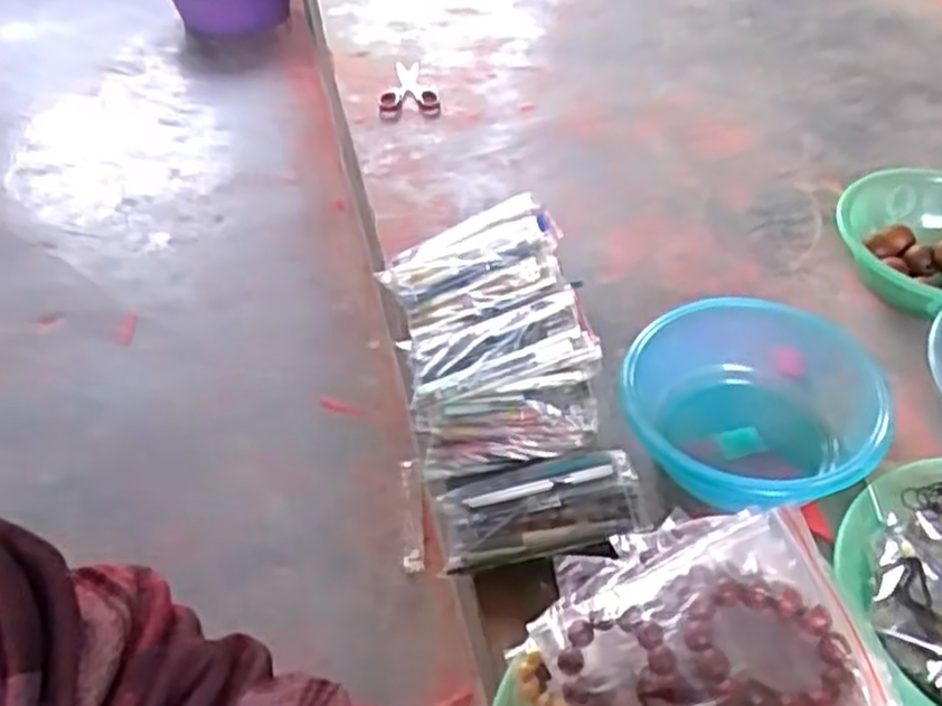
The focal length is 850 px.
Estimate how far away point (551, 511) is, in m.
0.680
